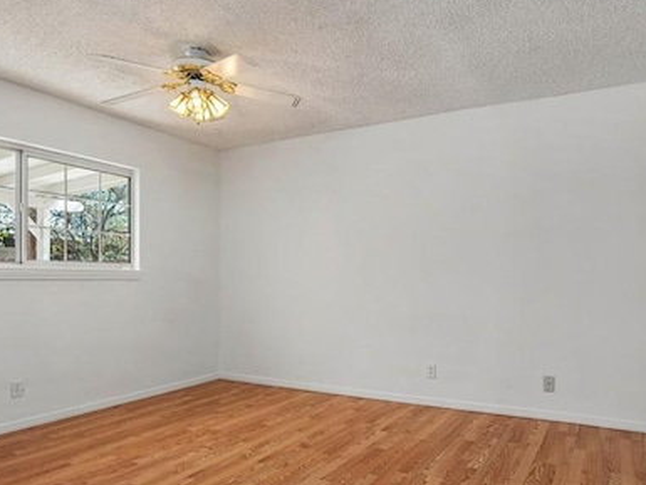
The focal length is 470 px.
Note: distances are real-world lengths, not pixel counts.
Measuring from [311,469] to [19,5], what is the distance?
118 inches

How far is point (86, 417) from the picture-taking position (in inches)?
156

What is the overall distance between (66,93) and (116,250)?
1410 millimetres

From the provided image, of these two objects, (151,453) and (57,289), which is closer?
(151,453)

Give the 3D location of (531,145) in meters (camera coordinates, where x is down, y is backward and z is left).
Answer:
(-0.78, -3.76, -1.71)

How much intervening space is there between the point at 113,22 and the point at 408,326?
310 cm

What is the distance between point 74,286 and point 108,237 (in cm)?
62

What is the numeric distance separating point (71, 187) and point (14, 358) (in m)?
1.49

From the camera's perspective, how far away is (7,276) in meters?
3.70

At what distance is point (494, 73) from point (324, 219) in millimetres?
2102

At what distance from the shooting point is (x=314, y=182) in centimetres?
488

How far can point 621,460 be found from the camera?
2.63 metres

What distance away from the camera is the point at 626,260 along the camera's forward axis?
331 centimetres

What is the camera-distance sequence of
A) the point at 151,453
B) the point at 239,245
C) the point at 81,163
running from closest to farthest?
the point at 151,453
the point at 81,163
the point at 239,245

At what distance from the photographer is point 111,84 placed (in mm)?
3786

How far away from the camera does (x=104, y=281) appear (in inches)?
171

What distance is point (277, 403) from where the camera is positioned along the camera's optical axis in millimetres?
4222

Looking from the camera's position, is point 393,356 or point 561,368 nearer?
point 561,368

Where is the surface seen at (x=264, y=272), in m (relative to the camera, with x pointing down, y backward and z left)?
(0.35, -5.15, 0.61)

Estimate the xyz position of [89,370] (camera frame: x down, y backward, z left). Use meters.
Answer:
(1.11, -4.16, 1.97)

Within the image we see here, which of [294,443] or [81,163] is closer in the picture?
[294,443]

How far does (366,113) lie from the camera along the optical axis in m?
4.24

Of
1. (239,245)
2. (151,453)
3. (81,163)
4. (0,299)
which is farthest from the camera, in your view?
(239,245)
